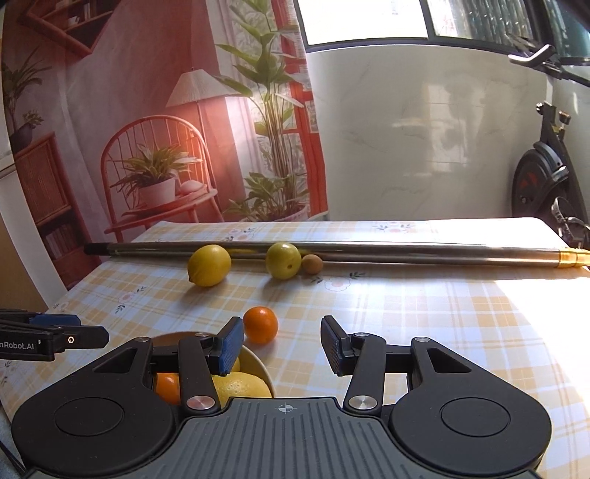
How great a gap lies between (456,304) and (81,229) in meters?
1.116

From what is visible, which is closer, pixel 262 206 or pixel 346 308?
pixel 346 308

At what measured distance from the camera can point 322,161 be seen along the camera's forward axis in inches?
46.68

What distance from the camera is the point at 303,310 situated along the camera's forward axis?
1.000 feet

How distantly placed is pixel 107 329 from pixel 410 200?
55.91 inches

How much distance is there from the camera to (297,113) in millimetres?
1044

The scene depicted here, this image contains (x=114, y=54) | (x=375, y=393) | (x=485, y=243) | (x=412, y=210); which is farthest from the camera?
(x=412, y=210)

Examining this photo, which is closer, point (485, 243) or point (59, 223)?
point (485, 243)

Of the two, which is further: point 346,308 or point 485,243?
point 485,243

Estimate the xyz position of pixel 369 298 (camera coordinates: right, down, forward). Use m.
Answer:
(0.098, 0.046, 0.299)

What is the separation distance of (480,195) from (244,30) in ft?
4.490

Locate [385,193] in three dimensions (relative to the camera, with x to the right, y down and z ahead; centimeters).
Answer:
(53.9, -33.3, 135.1)

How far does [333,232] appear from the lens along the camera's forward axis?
46.0cm

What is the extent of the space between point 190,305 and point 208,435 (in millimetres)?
321

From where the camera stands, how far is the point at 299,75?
38.37 inches

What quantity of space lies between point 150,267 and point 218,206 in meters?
0.642

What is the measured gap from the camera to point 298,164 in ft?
3.722

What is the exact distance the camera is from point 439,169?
3.894 feet

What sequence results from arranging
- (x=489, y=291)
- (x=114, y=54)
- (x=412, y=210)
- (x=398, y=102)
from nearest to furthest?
1. (x=489, y=291)
2. (x=114, y=54)
3. (x=398, y=102)
4. (x=412, y=210)

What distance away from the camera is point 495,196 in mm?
1113

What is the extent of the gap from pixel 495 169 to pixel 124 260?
1.596 meters

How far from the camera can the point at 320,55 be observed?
1.074m

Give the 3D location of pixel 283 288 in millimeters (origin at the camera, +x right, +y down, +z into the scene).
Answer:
(2, 39, 346)
